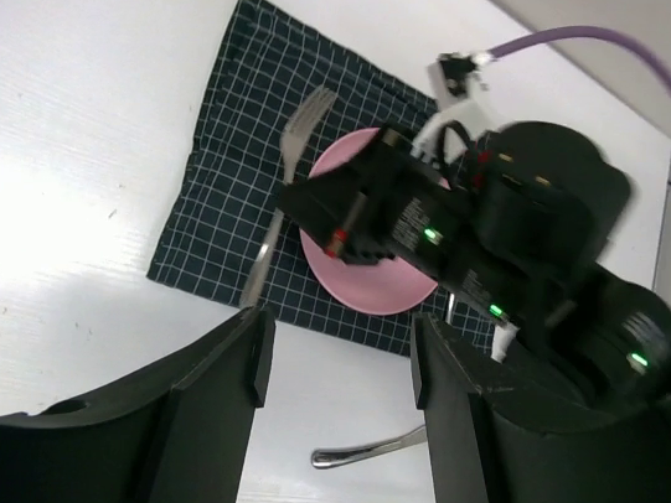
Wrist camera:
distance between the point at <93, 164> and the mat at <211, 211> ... 104 mm
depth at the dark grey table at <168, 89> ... not in view
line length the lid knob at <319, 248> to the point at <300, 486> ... no lid knob in this image
